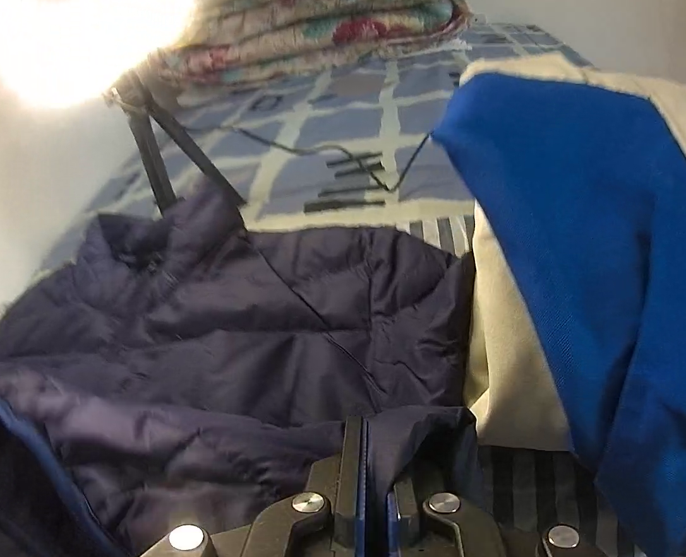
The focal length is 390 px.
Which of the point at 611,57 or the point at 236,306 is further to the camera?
the point at 611,57

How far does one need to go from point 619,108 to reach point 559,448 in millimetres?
172

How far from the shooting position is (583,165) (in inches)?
5.10

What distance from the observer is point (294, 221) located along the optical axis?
36.6 cm

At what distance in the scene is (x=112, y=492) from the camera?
169mm

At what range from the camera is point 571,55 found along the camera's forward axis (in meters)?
0.646

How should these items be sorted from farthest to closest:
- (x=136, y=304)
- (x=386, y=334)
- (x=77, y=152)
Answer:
(x=77, y=152)
(x=136, y=304)
(x=386, y=334)

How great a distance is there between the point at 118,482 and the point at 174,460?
1.88 inches

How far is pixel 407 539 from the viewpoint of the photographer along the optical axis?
0.063 metres

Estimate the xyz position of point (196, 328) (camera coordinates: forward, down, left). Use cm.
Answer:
(25.6, 3.3, 10.2)

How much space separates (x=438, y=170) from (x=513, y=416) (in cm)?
29.5

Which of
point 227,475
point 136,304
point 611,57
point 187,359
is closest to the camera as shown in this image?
point 227,475

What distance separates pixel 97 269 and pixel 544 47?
0.960 metres

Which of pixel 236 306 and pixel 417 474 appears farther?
pixel 236 306

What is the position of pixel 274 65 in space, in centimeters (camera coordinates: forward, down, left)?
(80.2, -50.1, 16.4)

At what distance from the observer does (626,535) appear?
116 mm

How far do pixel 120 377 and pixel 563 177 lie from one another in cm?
29.1

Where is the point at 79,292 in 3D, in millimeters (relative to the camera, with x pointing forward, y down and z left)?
(321, 6, 262)

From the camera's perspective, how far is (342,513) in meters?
0.069

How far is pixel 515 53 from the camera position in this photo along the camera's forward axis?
67.4cm

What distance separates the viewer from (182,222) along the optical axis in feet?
1.027

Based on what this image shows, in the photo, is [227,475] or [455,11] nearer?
[227,475]
